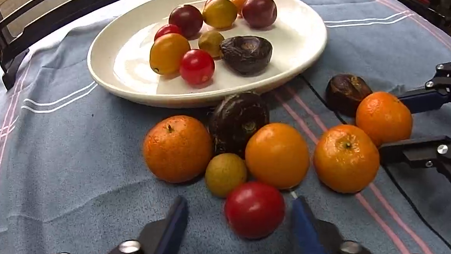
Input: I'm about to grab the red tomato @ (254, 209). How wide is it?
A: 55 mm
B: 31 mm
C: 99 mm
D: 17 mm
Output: B
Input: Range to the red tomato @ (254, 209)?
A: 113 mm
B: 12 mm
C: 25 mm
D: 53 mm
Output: A
